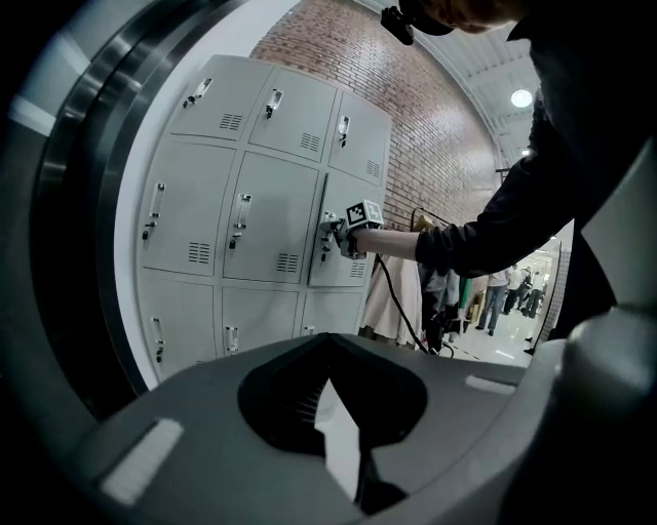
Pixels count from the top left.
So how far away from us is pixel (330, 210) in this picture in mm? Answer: 559 mm
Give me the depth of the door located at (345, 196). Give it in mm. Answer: 575 mm
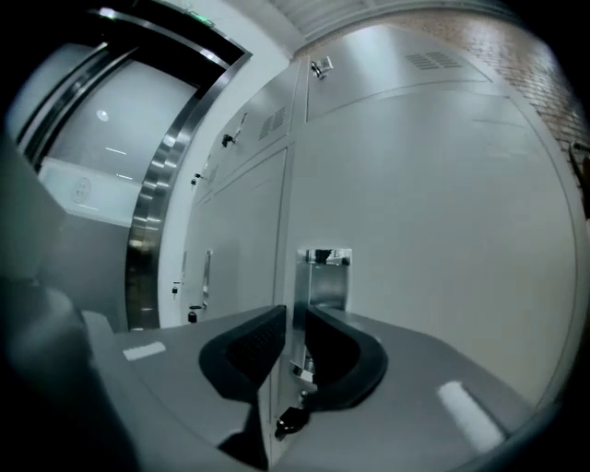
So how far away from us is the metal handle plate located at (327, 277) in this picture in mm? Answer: 110 mm
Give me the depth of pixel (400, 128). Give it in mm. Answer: 90 mm
